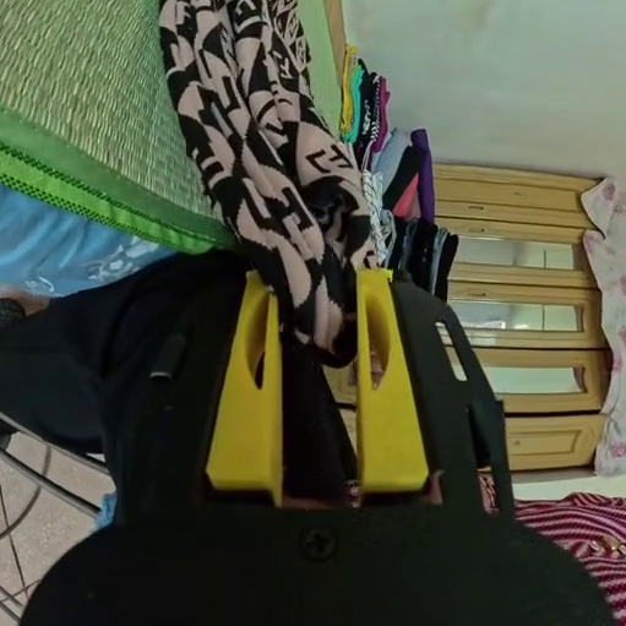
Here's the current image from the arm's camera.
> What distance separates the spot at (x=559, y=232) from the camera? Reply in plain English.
In camera coordinates, the spot at (x=559, y=232) has a depth of 1.68m.
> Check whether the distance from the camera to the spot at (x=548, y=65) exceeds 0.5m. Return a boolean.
True
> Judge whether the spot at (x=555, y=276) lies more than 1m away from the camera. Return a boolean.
True
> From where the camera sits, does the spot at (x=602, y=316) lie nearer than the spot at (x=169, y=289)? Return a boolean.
False
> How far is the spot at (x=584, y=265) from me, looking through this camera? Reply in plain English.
Relative to the camera, the spot at (x=584, y=265) sits at a depth of 1.64m.
